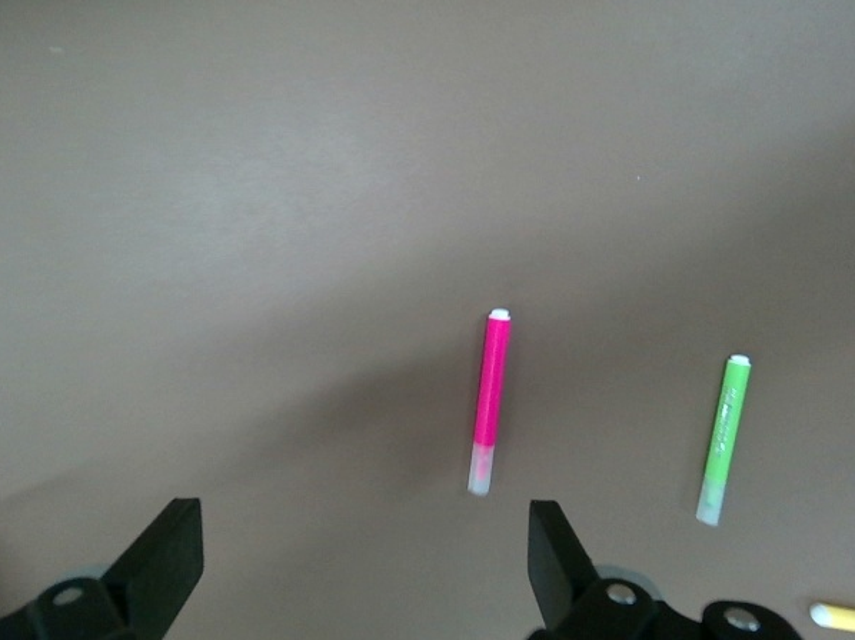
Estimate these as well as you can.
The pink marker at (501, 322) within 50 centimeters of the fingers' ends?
yes

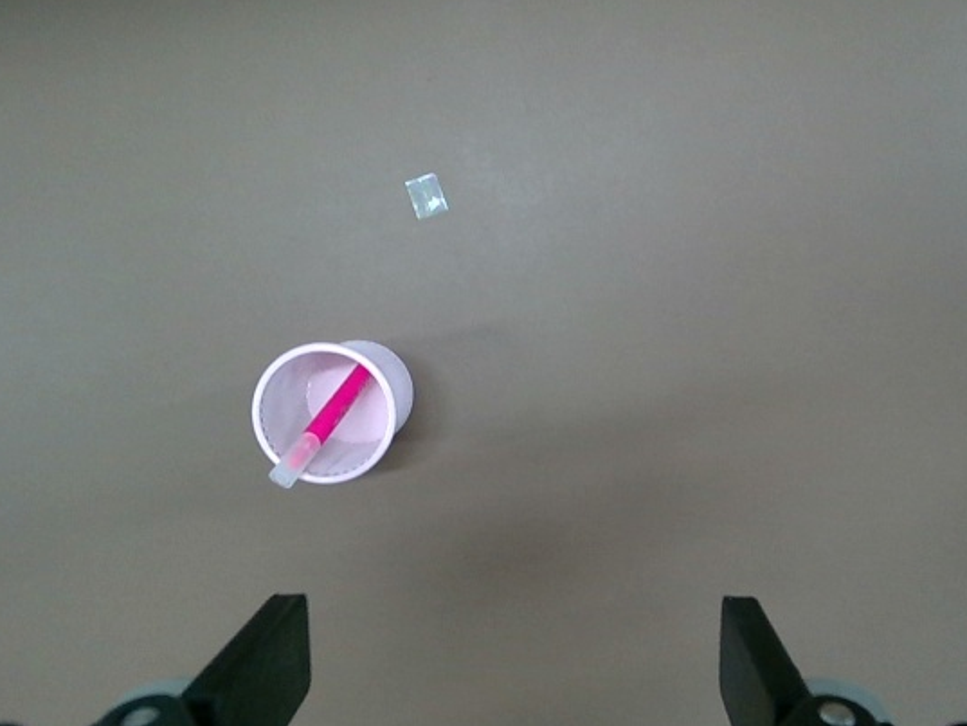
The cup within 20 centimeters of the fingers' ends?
no

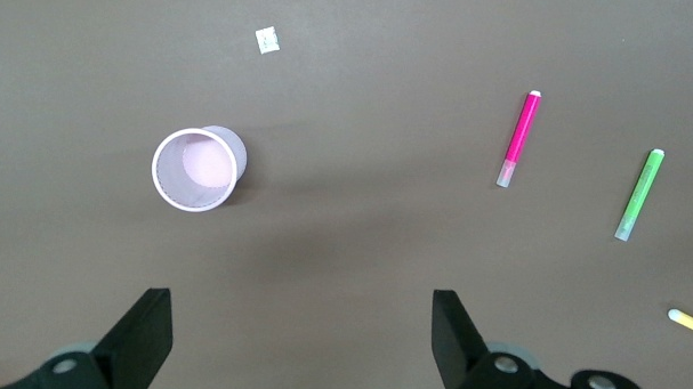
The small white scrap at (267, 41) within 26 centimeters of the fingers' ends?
no

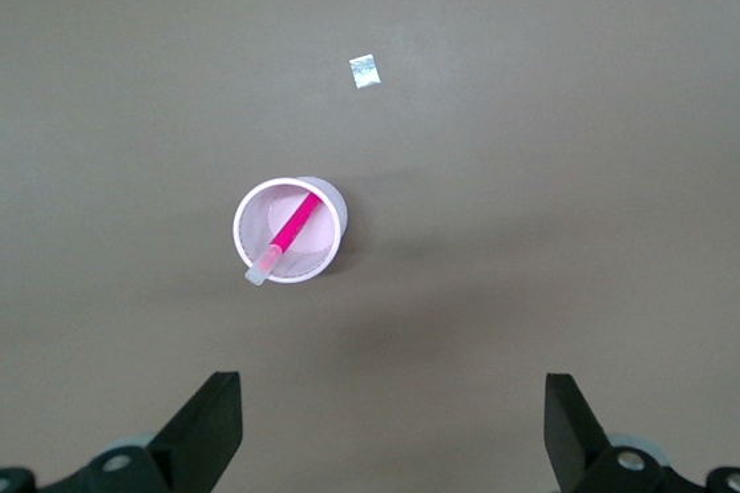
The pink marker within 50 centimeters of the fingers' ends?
yes

